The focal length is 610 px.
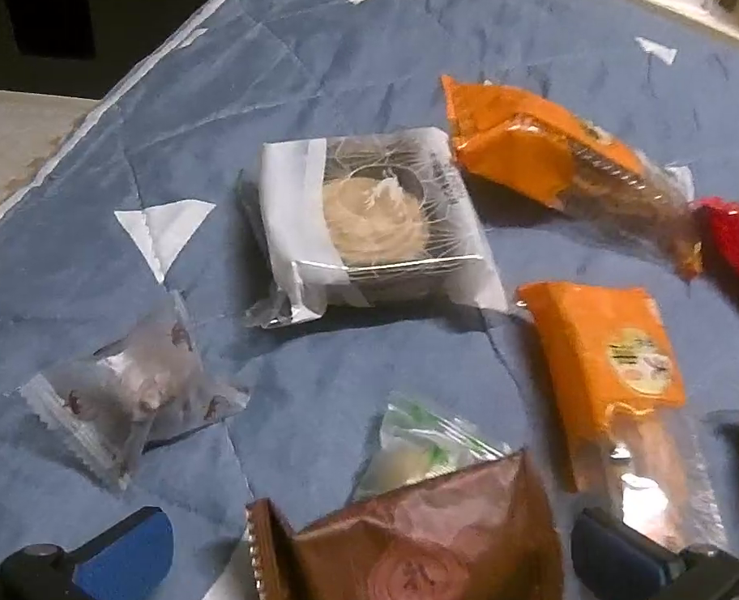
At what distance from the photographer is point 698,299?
248 mm

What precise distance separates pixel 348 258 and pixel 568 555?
11.8cm

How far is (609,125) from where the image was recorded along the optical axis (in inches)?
12.32

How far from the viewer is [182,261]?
215mm

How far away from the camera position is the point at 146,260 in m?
0.212

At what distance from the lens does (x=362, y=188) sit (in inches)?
8.60

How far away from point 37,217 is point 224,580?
173 mm

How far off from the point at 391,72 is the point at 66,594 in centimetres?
29.6

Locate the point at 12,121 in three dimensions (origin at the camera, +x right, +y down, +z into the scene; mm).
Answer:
(-501, -267, 726)

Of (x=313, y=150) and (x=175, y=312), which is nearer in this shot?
(x=175, y=312)

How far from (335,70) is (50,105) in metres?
0.644

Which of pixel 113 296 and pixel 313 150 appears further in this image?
pixel 313 150

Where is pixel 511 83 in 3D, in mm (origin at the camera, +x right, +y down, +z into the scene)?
(80, -124, 323)

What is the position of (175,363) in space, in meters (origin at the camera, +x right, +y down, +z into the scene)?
(-0.056, 0.017, 0.167)

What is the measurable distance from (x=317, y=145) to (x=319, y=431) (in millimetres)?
109

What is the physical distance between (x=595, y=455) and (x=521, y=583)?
49 mm

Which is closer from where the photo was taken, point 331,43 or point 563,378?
point 563,378

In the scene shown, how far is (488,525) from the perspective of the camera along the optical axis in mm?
150

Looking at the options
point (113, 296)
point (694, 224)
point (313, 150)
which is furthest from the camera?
point (694, 224)

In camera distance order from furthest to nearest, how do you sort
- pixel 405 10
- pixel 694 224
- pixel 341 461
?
pixel 405 10 → pixel 694 224 → pixel 341 461

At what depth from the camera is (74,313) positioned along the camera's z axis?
0.194 m

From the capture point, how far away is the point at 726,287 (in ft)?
0.837

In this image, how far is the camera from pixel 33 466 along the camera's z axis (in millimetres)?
157
